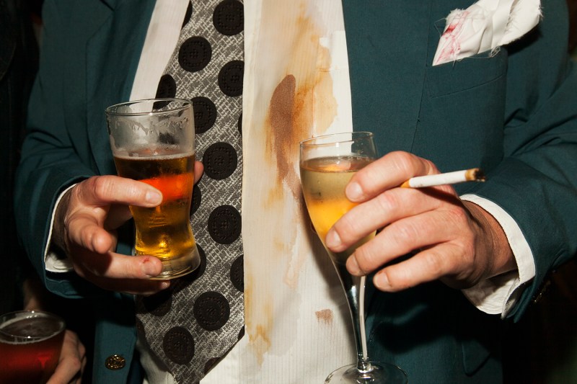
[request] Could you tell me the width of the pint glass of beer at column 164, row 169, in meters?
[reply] 0.055 meters.
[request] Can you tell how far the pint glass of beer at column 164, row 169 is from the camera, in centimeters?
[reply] 61.7 centimeters.
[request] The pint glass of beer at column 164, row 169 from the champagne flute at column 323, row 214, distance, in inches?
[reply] 4.9 inches.
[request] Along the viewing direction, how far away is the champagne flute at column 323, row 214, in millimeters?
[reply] 585 millimeters.
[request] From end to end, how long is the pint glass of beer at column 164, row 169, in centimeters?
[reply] 13.3 centimeters.
